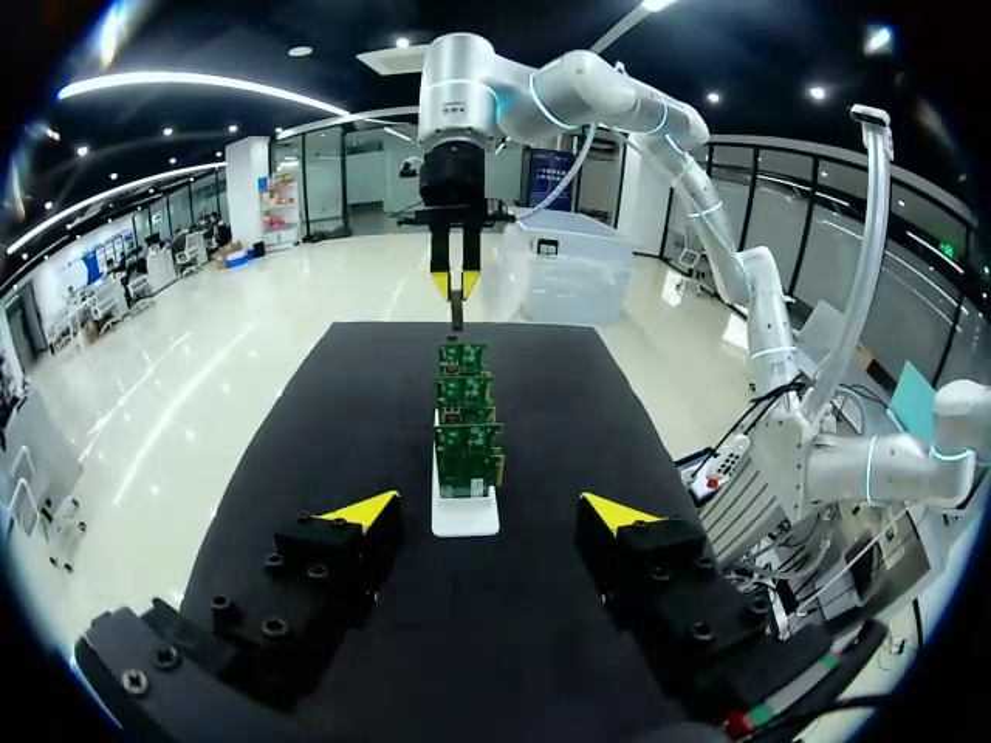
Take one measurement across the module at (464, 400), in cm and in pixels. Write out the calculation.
Physical span ≈ 19.3 cm
Endpoints: (458, 343), (474, 497)
Span in pixels = √((474 - 458)² + (497 - 343)²) = 155 px
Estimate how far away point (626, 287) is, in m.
2.481
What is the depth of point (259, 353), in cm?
200.6
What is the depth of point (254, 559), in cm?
26.6
